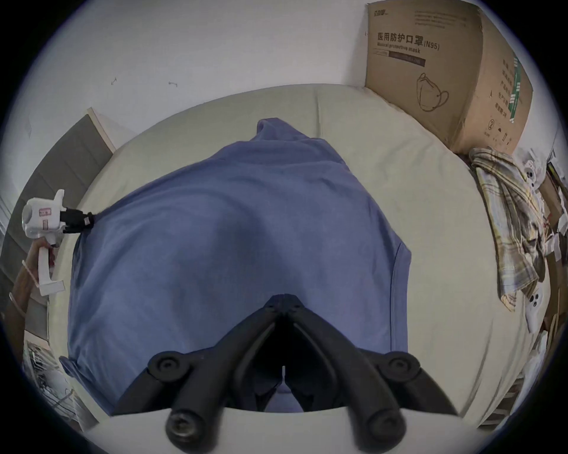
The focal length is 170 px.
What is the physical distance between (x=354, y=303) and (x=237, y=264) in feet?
0.39

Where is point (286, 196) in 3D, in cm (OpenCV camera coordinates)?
(0.4, -3.7, 19.9)

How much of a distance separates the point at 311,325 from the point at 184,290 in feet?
0.49

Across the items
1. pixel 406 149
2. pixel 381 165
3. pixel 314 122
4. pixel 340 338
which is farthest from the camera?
pixel 314 122

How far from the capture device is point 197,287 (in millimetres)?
158

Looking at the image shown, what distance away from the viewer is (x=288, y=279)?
15.4 centimetres

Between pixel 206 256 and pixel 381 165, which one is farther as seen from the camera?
pixel 381 165

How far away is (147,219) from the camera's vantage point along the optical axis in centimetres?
20.3

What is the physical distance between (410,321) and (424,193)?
0.18 metres

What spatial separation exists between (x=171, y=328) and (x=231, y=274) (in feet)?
0.32

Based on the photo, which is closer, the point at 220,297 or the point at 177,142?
the point at 220,297

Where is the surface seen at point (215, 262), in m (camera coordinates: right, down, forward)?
(-0.074, 0.038, 0.170)

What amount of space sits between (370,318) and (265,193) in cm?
17.8

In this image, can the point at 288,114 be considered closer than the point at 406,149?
No

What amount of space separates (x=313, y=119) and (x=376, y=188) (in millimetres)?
235

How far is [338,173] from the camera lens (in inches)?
8.22

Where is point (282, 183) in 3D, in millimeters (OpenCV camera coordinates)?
(-2, -55, 209)

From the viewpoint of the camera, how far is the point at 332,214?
0.18 meters

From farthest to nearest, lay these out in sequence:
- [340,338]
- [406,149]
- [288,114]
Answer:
[288,114] → [406,149] → [340,338]

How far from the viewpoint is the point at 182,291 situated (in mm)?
155

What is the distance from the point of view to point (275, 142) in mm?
247

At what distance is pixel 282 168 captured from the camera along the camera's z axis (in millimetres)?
221

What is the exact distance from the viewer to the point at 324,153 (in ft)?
0.77
